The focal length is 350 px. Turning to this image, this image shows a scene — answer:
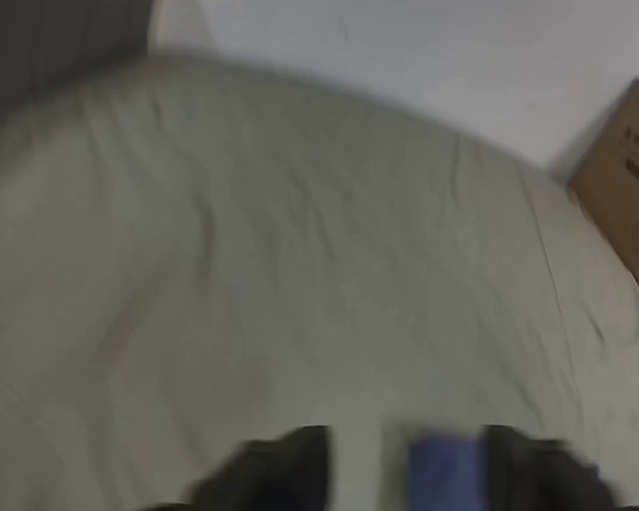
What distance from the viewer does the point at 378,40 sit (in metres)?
0.877

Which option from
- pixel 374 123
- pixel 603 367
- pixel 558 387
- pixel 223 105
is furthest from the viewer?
pixel 374 123

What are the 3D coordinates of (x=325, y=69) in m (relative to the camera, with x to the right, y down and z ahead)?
(-0.007, -0.531, 0.912)

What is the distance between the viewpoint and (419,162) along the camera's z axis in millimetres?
602

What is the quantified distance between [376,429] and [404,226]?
0.887 feet

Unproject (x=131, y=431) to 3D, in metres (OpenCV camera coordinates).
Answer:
(-0.134, 0.112, 0.197)

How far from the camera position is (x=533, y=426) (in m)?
0.265

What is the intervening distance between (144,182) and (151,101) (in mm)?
240

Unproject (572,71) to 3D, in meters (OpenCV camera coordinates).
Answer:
(0.735, -0.602, 0.774)

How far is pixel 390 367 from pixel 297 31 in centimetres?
98.0

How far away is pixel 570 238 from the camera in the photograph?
59.5 centimetres

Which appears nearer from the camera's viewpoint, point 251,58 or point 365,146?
point 365,146

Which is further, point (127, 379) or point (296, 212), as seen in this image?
point (296, 212)

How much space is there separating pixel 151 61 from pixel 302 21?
0.457 metres

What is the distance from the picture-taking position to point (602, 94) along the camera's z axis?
782 millimetres

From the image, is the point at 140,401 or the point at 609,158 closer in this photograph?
the point at 140,401

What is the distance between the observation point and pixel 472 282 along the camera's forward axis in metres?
0.396

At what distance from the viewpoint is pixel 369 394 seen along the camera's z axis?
0.263m

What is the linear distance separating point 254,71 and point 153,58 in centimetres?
24.3

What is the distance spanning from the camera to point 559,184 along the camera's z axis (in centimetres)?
85.8

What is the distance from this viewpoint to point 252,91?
25.07 inches

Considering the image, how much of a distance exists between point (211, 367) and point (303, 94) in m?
0.613

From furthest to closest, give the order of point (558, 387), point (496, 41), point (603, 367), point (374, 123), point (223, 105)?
1. point (496, 41)
2. point (374, 123)
3. point (223, 105)
4. point (603, 367)
5. point (558, 387)
